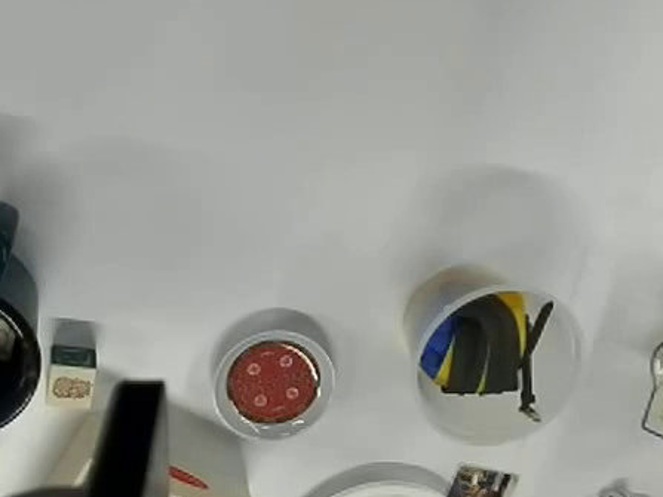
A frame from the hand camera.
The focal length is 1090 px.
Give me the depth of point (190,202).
about 70.7 centimetres
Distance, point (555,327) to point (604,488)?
about 16.7 centimetres
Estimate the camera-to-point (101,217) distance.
about 69.7 centimetres
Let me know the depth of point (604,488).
about 86.0 centimetres
